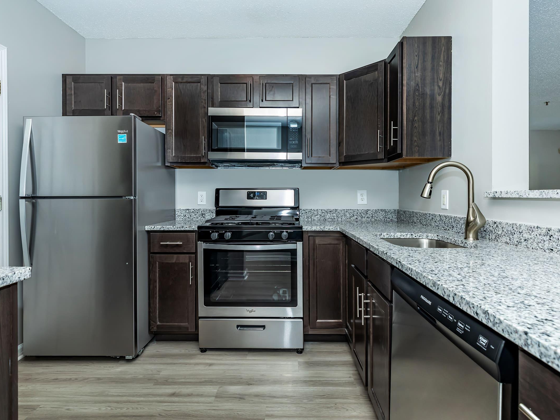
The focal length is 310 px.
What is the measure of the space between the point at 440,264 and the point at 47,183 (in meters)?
2.34

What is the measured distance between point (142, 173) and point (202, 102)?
77 cm

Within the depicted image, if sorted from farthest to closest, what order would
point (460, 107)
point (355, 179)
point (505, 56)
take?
point (355, 179) > point (460, 107) > point (505, 56)

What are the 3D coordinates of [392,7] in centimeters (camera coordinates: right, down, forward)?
(85, -154, 239)

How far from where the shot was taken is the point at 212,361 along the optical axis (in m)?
2.13

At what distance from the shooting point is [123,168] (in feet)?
6.68

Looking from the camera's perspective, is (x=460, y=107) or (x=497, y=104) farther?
(x=460, y=107)

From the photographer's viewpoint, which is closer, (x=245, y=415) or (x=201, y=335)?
(x=245, y=415)

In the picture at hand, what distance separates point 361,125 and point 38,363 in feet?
9.33

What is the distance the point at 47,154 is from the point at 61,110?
2.41ft

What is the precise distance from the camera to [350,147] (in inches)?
97.0

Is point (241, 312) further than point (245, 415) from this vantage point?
Yes

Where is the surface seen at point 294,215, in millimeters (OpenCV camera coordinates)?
(132, 49, 2794)

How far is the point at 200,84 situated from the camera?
2474mm

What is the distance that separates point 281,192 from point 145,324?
152 cm

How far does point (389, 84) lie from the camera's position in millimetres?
2122

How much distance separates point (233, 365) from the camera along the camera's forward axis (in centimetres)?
208

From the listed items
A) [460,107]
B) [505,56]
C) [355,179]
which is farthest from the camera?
[355,179]

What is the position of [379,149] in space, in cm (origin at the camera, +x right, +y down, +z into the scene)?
(71, -44, 225)

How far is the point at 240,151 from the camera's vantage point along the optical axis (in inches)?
95.8

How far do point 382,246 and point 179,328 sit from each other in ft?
5.44

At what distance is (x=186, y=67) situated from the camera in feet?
9.29

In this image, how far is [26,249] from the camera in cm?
202
